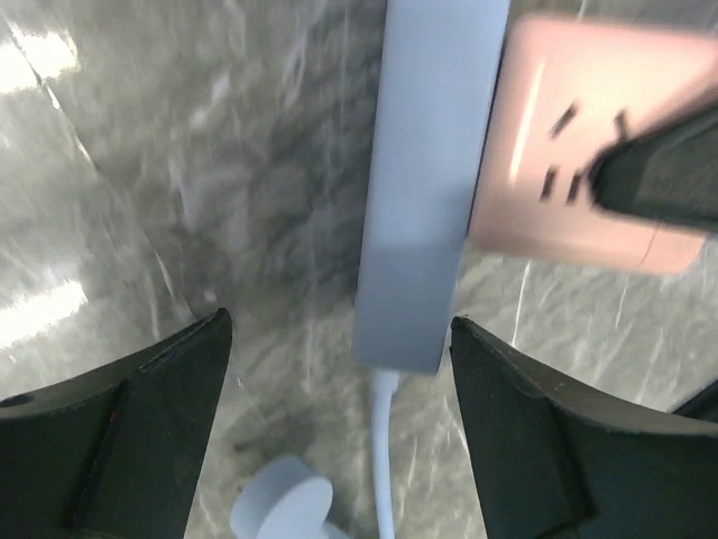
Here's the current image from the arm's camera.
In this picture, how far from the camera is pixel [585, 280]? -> around 22.4 centimetres
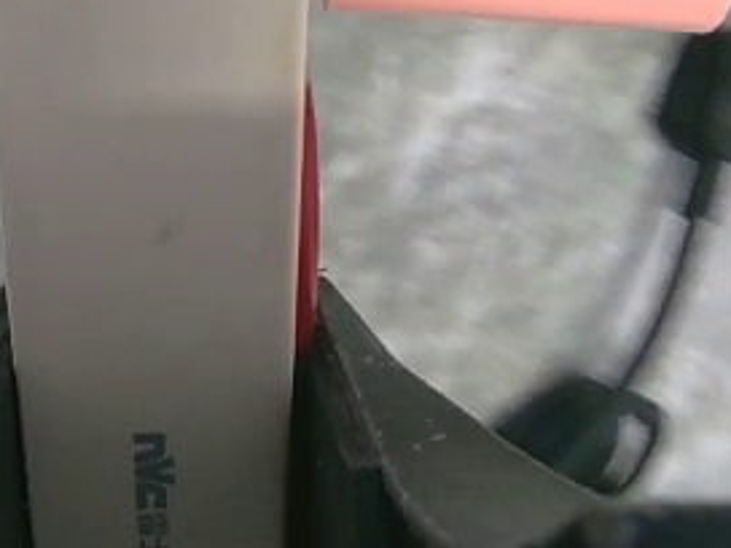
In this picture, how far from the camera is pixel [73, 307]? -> around 9.8 centimetres
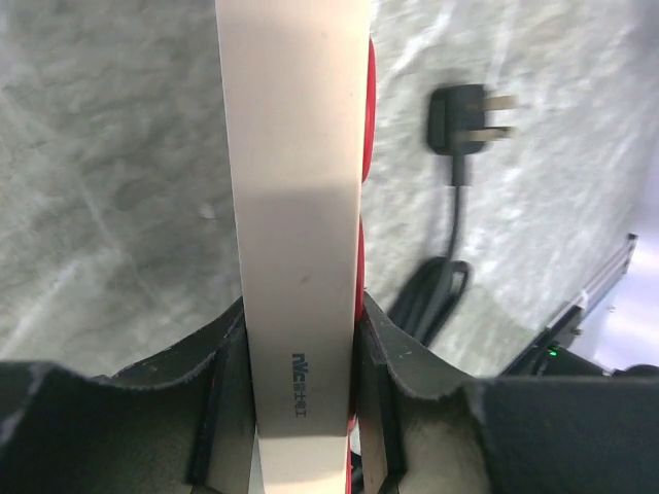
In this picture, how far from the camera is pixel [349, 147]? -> around 8.6 centimetres
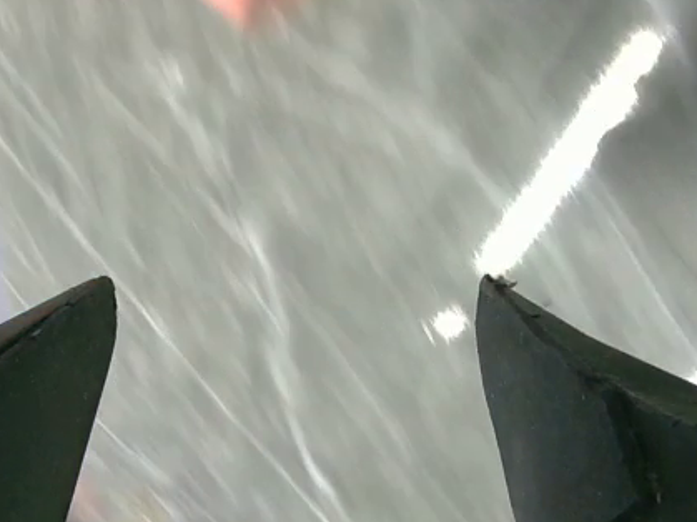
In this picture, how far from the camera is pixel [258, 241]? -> around 25.9 centimetres
